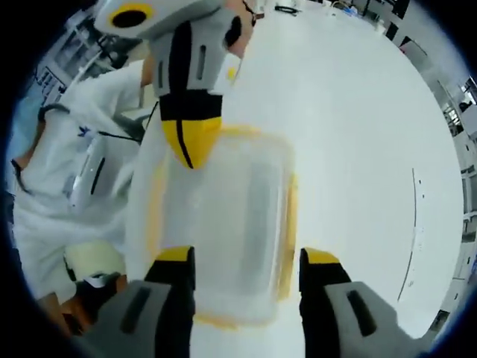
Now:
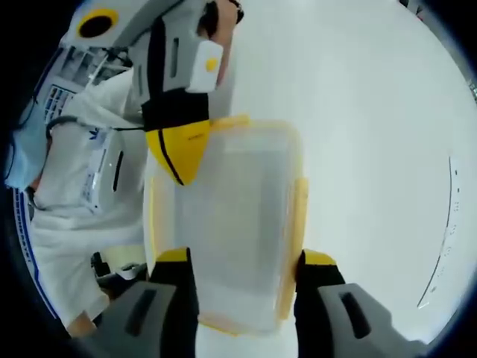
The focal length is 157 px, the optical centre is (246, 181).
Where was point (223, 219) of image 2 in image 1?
[218, 219]
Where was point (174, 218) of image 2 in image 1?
[165, 218]
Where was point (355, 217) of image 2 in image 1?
[336, 217]
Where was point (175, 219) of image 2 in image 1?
[166, 219]
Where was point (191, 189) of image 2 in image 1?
[187, 189]
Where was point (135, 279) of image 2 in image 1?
[105, 286]
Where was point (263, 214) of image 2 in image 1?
[256, 214]
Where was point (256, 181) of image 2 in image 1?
[251, 185]
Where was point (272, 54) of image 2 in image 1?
[271, 77]
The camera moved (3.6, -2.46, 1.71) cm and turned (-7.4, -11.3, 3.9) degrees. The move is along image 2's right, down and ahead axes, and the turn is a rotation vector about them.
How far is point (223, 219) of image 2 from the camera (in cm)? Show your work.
Match in image 1: (218, 219)
Lens distortion: small
Corrected for the turn = (218, 219) rotated by (7.4, 11.3, -3.9) degrees = (251, 198)
Shift in x = 251 − 223 = 28 px
Pixels from centre = 251 − 246 = 5 px
Depth = (focal length × move right − pixels from centre × move ahead) ÷ shift = (157 × 3.6 − 5 × 1.71) ÷ 28 = (565.2 − 8.55) ÷ 28 = 556.65 ÷ 28 = 19.9 cm
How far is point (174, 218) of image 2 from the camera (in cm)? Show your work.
Match in image 1: (165, 218)
Lens distortion: too large to triangulate
Depth ≈ 22.4 cm
